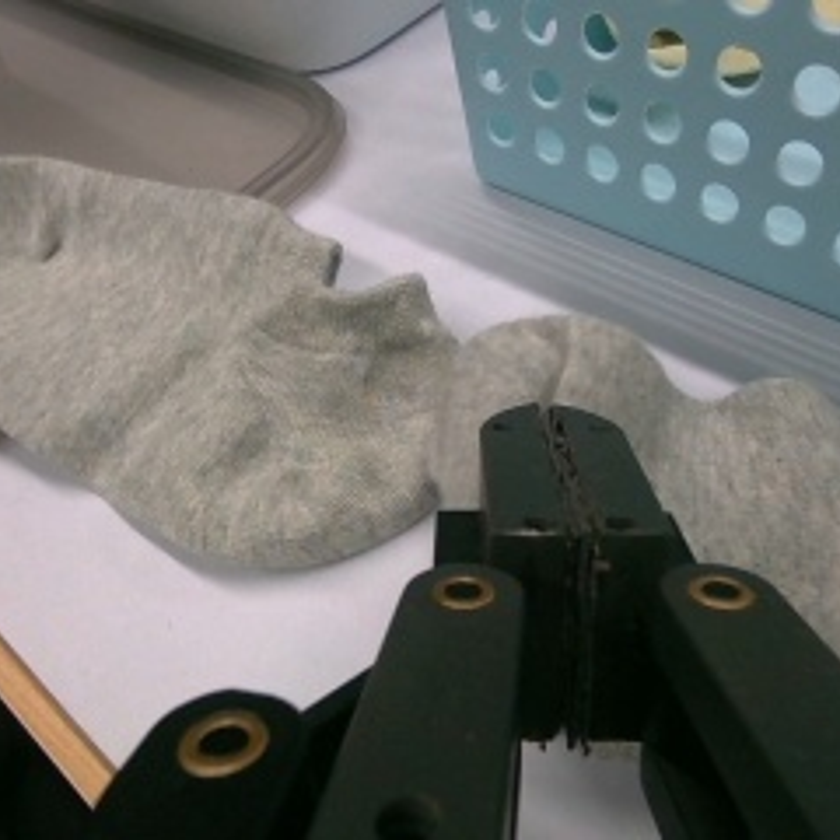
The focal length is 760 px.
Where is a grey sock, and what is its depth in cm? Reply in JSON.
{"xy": [117, 306], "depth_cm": 18.7}
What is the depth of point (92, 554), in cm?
15.6
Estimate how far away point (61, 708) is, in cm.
13.8
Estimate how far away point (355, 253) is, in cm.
20.4
